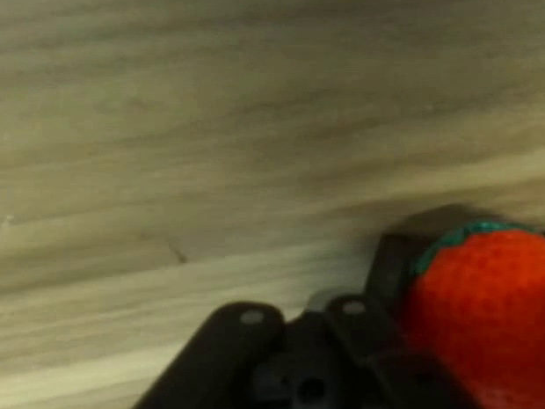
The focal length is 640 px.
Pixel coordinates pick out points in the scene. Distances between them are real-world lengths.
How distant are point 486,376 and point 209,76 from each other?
8.9 centimetres

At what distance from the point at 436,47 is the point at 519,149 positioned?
0.034 m

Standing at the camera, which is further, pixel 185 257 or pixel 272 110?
pixel 185 257

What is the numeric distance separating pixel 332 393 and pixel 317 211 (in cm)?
5.4

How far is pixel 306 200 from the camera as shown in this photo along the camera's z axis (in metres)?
0.160

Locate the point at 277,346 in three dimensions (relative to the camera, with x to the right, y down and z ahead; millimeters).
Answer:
(1, 25, 116)

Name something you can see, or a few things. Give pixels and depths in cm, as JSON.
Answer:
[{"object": "orange plush toy", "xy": [507, 310], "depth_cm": 13.5}]

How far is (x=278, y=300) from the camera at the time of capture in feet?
0.580

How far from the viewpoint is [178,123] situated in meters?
0.151

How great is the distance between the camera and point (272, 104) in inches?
5.80

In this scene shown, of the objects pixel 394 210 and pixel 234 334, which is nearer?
pixel 234 334

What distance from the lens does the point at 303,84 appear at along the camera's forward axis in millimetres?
145

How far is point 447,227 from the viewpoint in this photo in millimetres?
163

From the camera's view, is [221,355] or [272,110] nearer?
[221,355]

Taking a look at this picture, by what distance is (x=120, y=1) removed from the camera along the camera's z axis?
0.137 m

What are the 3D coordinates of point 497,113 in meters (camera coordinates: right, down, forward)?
(0.053, -0.022, 0.145)

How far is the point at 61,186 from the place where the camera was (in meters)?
0.161
